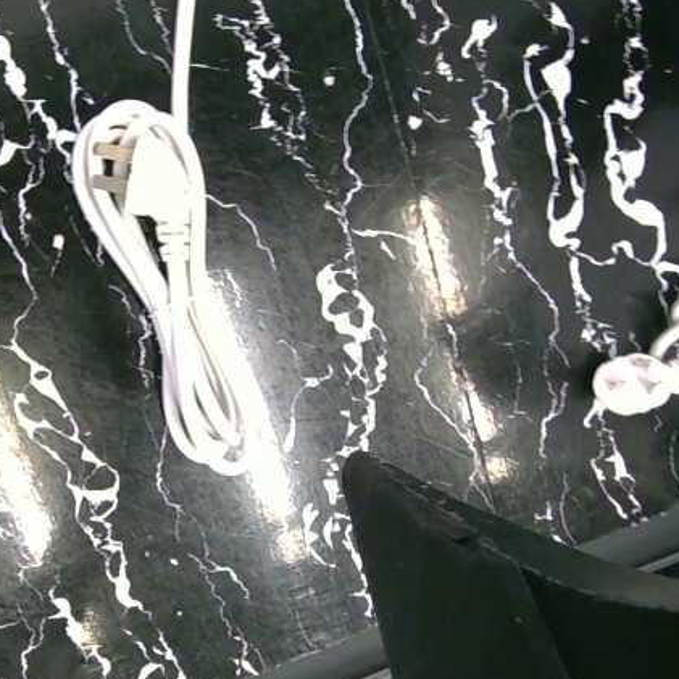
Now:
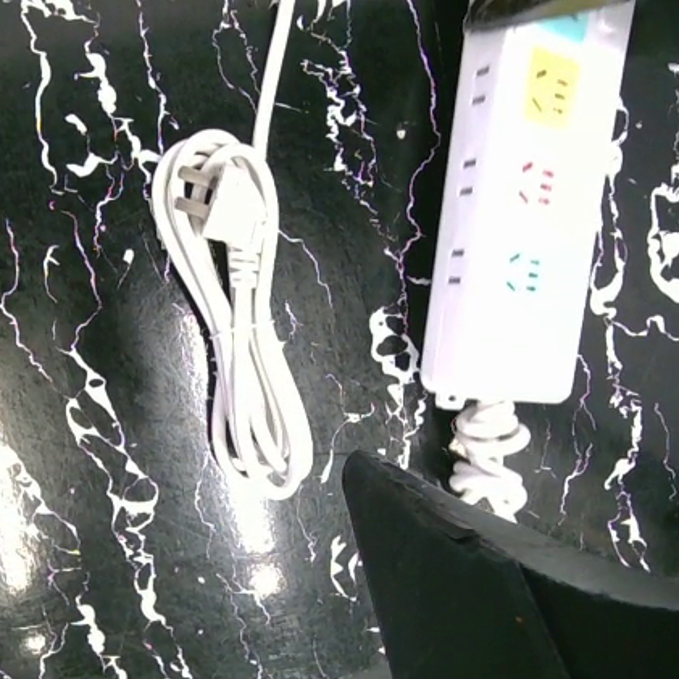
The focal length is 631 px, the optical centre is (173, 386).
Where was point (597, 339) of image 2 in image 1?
[561, 273]
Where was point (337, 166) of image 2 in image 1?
[265, 123]
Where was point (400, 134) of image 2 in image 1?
[328, 81]
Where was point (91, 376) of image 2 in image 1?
[35, 369]
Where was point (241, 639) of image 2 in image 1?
[221, 616]
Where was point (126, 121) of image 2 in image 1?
[38, 103]
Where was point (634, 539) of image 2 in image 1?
[621, 475]
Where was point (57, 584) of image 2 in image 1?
[28, 580]
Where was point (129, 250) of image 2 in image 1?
[58, 236]
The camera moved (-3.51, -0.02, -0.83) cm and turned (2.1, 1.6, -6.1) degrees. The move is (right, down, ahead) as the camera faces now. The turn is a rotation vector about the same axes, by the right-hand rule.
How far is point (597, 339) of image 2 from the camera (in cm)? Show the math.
Same point in image 1: (561, 273)
Lens distortion: small
With the camera's turn undone = (561, 273) rotated by (-2.1, -1.6, 6.1) degrees = (544, 338)
Parallax in x = 544 - 597 = -53 px
Pixels from centre = 544 - 173 = 371 px
Depth = (focal length * move right - pixels from centre * move ahead) / parallax = (631 * (-3.51) - 371 * (-0.83)) / (-53) = (-2214.81 - (-307.93)) / (-53) = -1906.88 / (-53) = 36.0 cm
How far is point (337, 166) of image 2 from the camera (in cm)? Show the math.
Same point in image 1: (265, 123)
Lens distortion: small
With the camera's turn undone = (265, 123) rotated by (-2.1, -1.6, 6.1) degrees = (272, 161)
Parallax in x = 272 - 337 = -65 px
Pixels from centre = 272 - 173 = 99 px
Depth = (focal length * move right - pixels from centre * move ahead) / parallax = (631 * (-3.51) - 99 * (-0.83)) / (-65) = (-2214.81 - (-82.17)) / (-65) = -2132.64 / (-65) = 32.8 cm
